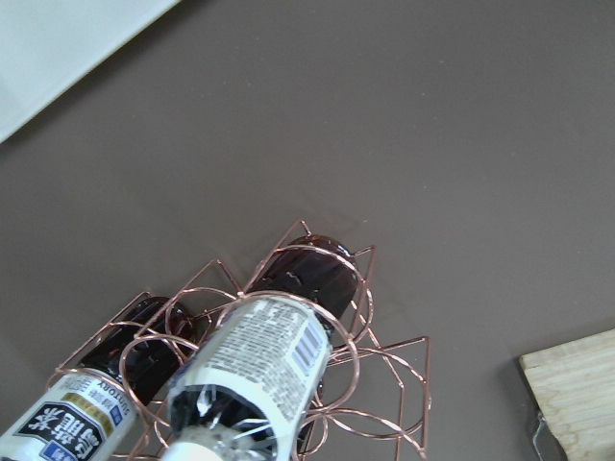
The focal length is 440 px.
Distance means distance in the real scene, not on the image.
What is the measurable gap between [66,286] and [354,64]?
1.109 ft

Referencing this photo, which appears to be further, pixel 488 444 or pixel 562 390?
pixel 488 444

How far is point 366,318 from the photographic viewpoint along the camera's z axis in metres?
0.388

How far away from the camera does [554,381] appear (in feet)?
1.216

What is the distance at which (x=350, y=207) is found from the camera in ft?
1.143

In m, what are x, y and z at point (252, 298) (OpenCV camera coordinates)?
(-0.031, 0.038, 0.242)

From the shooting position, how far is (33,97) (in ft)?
1.141

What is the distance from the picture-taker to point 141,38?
318 millimetres

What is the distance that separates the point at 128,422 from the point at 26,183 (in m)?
0.222

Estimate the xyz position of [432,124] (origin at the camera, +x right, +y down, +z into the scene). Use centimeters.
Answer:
(8.7, -7.4, 31.2)

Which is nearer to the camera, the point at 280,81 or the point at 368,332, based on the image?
the point at 280,81

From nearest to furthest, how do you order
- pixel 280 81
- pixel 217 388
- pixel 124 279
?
1. pixel 217 388
2. pixel 280 81
3. pixel 124 279

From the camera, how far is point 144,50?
321 millimetres

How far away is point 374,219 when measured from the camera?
13.77 inches

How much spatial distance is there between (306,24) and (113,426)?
0.305 m

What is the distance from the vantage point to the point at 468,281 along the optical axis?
0.360 m

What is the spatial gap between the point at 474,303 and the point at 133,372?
0.278m

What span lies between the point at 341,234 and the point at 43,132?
25.7cm

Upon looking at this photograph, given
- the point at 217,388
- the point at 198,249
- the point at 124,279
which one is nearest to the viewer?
the point at 217,388

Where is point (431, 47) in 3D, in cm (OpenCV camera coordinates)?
(8.1, -11.9, 29.2)

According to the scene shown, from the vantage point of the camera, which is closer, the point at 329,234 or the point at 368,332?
the point at 329,234

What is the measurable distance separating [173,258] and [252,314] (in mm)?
191

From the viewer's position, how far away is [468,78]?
11.67 inches
